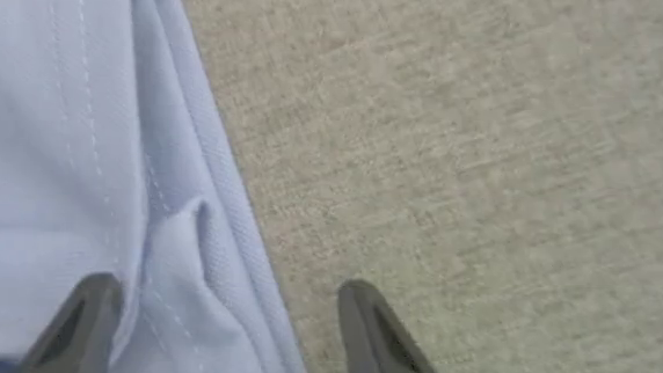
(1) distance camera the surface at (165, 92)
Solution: 11.6 centimetres
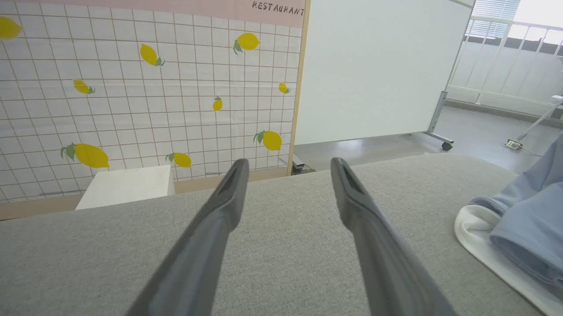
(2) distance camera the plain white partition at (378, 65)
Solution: 109.9 centimetres
